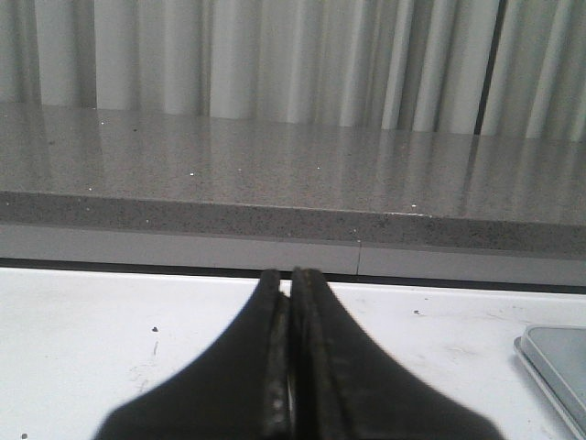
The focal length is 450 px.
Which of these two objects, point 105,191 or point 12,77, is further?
point 12,77

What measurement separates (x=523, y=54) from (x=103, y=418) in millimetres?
1156

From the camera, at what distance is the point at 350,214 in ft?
1.728

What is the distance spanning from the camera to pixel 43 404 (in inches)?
13.53

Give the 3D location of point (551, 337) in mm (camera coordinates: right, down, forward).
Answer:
(233, 125, 409)

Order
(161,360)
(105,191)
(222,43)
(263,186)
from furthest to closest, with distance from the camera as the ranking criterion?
(222,43)
(263,186)
(105,191)
(161,360)

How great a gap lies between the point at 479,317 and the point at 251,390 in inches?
19.63

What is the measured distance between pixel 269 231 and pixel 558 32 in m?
0.947

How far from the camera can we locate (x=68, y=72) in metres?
1.072

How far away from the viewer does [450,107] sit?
1.146 m

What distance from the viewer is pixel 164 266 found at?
0.562m

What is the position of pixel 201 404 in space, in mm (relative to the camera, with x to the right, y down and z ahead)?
(-12, 28, 61)

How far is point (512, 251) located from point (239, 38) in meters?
0.769

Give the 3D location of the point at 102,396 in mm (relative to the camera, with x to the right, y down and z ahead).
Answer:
(-151, 155, 356)

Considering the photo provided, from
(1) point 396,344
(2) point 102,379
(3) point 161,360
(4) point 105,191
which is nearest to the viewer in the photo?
(2) point 102,379

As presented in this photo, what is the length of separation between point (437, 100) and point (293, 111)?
36.4 cm

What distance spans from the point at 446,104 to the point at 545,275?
0.674 m

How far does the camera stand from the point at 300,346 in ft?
0.314

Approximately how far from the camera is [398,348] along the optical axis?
1.444 feet

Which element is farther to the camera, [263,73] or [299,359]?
[263,73]

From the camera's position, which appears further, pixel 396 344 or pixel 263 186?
pixel 263 186

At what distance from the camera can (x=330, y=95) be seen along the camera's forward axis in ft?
3.700

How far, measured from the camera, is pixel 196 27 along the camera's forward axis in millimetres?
1059
